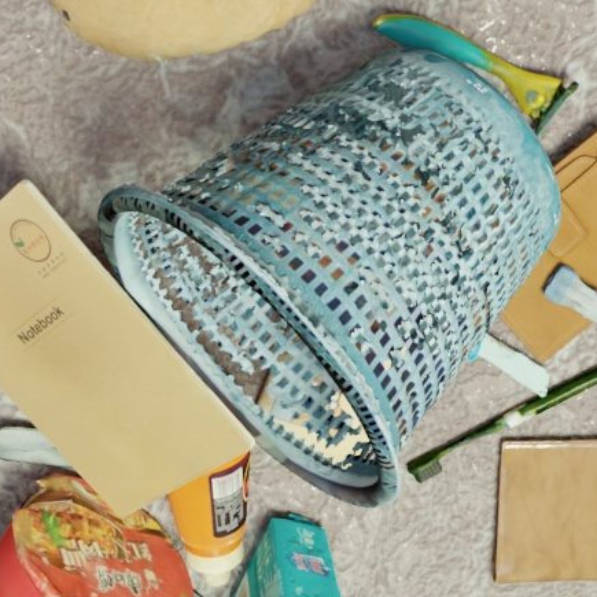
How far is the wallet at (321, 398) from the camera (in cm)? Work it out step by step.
Edge pixels: (276, 338), (382, 461)
Actual size parallel to the image plane ≈ 11.0 cm
Size in the image = √((382 − 276)² + (461 − 338)²) = 162 px
Focal length ≈ 1260 px
Distance = focal length × actual size ÷ size in the image = 1260 × 11.0 ÷ 162 = 85.6 cm
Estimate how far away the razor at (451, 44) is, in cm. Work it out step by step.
Edge pixels: (373, 24), (562, 103)
Actual size parallel to the image plane ≈ 12.6 cm
Size in the image = √((562 − 373)² + (103 − 24)²) = 205 px
Distance = focal length × actual size ÷ size in the image = 1260 × 12.6 ÷ 205 = 77.4 cm
